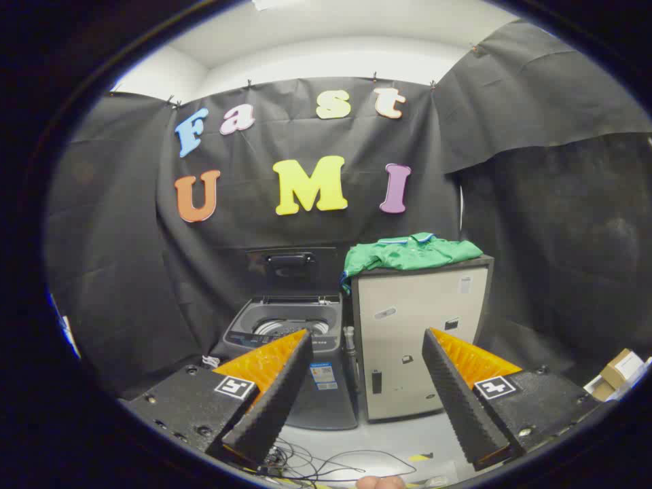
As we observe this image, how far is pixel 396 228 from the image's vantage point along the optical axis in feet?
3.62

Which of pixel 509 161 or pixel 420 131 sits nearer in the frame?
pixel 509 161

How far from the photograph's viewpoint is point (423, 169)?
1034mm

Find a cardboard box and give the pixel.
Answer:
(617, 371)

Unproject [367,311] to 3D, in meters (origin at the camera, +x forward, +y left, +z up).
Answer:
(0.524, -0.099, -0.195)

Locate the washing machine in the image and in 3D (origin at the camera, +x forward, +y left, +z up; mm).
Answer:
(325, 360), at (558, 19, -389)

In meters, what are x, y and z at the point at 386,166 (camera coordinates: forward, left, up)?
(1.045, -0.297, 0.473)

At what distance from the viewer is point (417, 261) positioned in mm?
479

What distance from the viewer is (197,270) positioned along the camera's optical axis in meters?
1.12

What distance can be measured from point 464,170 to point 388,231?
1.868 ft

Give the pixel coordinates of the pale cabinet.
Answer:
(418, 340)

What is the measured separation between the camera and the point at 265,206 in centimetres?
107.7

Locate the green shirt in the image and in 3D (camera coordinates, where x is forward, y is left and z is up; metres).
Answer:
[409, 252], at (0.539, -0.216, -0.025)

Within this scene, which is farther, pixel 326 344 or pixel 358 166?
pixel 358 166

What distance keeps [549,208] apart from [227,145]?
4.954ft

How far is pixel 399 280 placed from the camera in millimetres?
491

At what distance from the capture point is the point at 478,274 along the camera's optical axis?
473 millimetres

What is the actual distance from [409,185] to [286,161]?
2.170 ft

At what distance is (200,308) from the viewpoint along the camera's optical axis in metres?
1.16

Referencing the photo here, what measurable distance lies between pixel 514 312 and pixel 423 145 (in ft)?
3.63
